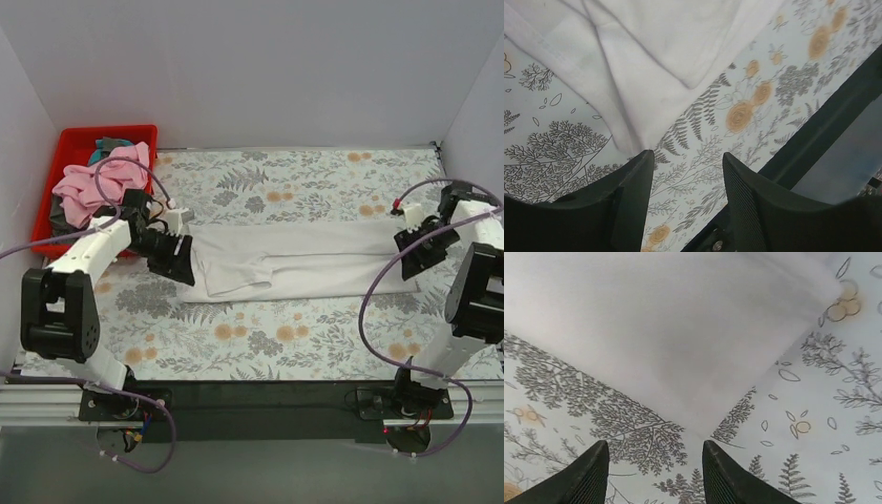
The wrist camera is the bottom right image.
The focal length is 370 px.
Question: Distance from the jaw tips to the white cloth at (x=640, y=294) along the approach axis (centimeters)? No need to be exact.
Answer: About 7 cm

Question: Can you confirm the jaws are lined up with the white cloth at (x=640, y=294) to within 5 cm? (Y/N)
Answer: Y

